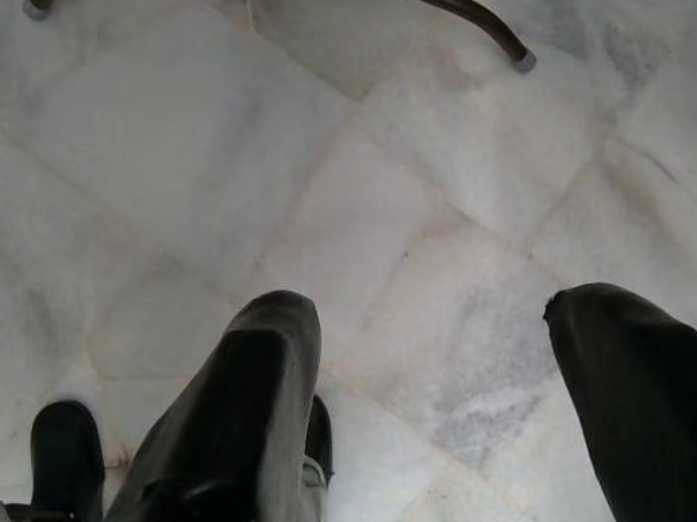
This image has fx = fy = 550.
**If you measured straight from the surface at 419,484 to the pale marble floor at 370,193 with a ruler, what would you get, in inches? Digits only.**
14.0

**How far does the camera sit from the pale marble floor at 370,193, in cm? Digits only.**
68.9

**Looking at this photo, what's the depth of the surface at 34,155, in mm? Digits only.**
678

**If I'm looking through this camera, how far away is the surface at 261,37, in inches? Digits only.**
28.4

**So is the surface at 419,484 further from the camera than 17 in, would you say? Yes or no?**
yes

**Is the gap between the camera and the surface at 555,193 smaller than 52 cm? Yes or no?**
no

